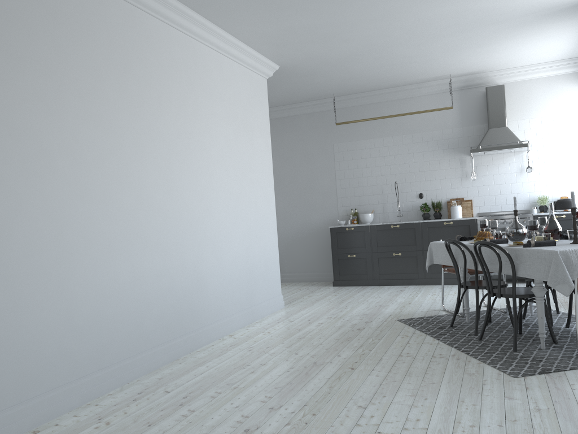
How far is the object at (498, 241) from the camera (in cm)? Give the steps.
Endpoints: (489, 241), (508, 240)
Physical size ≈ 18.1 cm
Apparent size = √((508 − 489)² + (241 − 240)²) = 19 px
Focal length ≈ 500 px
Depth = focal length × physical size ÷ apparent size = 500 × 18.1 ÷ 19 = 476.3 cm
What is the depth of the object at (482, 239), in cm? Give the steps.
Endpoints: (473, 240), (493, 238)
Physical size ≈ 21.4 cm
Apparent size = √((493 − 473)² + (240 − 238)²) = 20 px
Depth = focal length × physical size ÷ apparent size = 500 × 21.4 ÷ 20 = 535.0 cm
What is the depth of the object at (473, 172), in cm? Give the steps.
Endpoints: (473, 156), (472, 180)
Physical size ≈ 38.9 cm
Apparent size = √((473 − 472)² + (180 − 156)²) = 24 px
Depth = focal length × physical size ÷ apparent size = 500 × 38.9 ÷ 24 = 810.4 cm
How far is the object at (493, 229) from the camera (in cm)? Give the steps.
Endpoints: (493, 219), (493, 238)
Physical size ≈ 18.3 cm
Apparent size = 238 − 219 = 19 px
Depth = focal length × physical size ÷ apparent size = 500 × 18.3 ÷ 19 = 481.6 cm
